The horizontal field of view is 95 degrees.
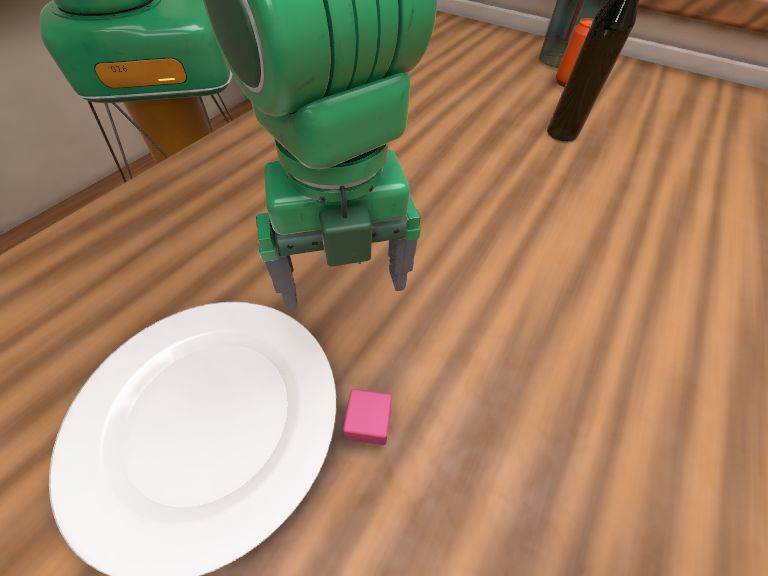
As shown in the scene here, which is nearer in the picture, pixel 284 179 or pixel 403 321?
pixel 284 179

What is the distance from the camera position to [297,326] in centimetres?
40.7

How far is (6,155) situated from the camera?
4.549 feet

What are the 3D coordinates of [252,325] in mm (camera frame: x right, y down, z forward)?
(-152, 43, 408)

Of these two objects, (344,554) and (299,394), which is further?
(299,394)

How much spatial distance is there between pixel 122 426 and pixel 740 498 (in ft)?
1.960

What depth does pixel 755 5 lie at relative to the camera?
73.6 cm

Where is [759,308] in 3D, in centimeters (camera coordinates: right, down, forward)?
(49.4, 2.7, 46.5)

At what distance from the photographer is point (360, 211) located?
0.231m

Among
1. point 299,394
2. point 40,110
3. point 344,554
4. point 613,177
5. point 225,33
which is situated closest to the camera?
point 225,33

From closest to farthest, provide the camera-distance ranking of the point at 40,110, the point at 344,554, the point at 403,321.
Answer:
the point at 344,554
the point at 403,321
the point at 40,110

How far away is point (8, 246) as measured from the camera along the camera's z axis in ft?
4.741

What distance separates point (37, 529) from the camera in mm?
303

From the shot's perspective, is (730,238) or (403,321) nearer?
(403,321)

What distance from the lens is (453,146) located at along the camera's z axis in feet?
2.180

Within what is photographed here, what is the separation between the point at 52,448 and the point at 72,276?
225 millimetres

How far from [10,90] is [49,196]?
0.422 metres

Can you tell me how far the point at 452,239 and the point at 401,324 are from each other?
166 mm

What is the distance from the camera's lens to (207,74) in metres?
0.725

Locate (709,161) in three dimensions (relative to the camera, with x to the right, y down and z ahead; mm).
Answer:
(610, -237, 662)

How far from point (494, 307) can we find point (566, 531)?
237 mm

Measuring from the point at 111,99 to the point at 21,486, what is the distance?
731 mm

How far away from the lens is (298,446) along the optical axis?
1.095 feet
